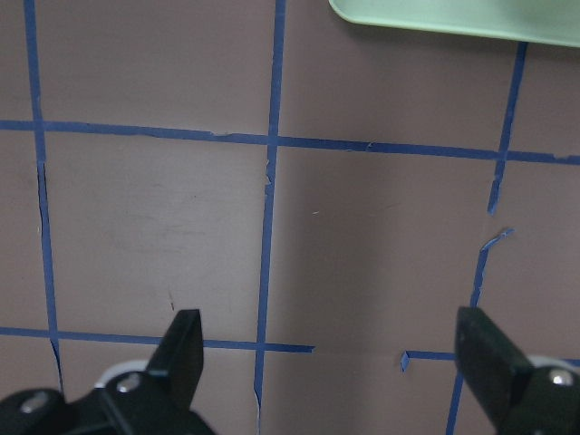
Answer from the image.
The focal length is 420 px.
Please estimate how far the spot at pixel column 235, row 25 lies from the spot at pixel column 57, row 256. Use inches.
Estimated: 12.0in.
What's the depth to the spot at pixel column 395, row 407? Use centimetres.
51.0cm, roughly.
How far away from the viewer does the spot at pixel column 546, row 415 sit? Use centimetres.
Its depth is about 8.2cm.
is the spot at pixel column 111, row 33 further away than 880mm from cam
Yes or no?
no
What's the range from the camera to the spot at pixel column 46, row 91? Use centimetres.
It's roughly 41.6cm from the lens.
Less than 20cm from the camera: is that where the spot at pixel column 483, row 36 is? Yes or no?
no
